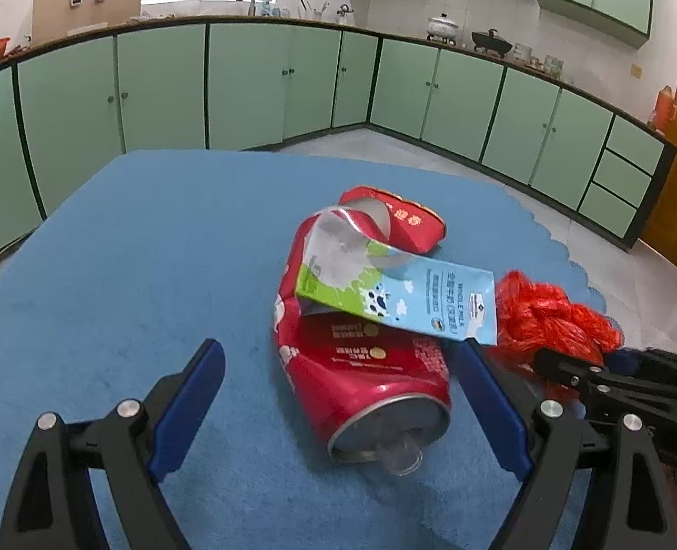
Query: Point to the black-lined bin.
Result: Not found.
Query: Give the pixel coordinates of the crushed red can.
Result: (364,376)
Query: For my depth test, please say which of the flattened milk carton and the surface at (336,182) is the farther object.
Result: surface at (336,182)
